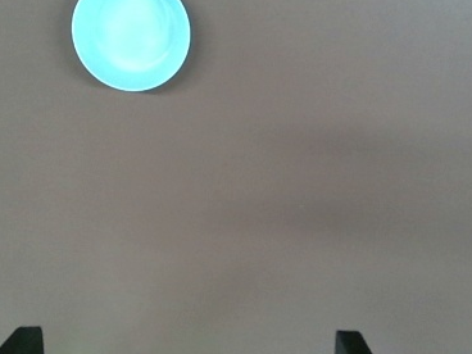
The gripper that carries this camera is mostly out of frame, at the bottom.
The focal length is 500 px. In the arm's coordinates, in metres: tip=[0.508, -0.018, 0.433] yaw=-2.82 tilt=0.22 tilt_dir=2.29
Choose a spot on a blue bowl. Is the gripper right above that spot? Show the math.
Blue bowl: at (130, 21)
Going straight down, the gripper lands at: (180, 96)
Gap right in the picture ~ -0.052 m
Gap up in the picture ~ 0.086 m
Picture right, in the arm's axes = (cos(yaw), sin(yaw)) = (cos(-2.82), sin(-2.82)) = (-0.949, -0.316)
Picture up, in the arm's axes = (-sin(yaw), cos(yaw)) = (0.316, -0.949)
Move = gap right * picture right + gap up * picture up = -0.052 * (-0.949, -0.316) + 0.086 * (0.316, -0.949) = (0.077, -0.065) m
Goal = tip + move = (0.508, -0.018) + (0.077, -0.065) = (0.585, -0.083) m
Distance to move = sqrt(0.077**2 + (-0.065)**2) = 0.101 m
Lined up (within 0.02 m)? 0.101 >= 0.02, so no
